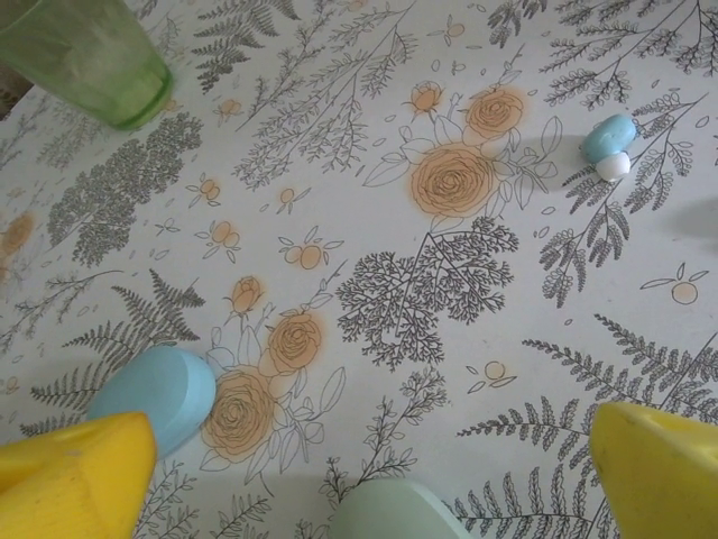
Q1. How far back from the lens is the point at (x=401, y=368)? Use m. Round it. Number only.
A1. 0.18

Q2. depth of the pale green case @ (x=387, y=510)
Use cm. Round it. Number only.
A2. 14

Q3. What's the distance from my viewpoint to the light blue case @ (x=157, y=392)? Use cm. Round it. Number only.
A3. 19

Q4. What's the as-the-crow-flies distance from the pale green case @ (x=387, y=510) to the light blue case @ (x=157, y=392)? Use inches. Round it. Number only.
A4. 4

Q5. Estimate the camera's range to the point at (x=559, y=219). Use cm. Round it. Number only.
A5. 18

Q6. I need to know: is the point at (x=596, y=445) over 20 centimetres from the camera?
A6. No.

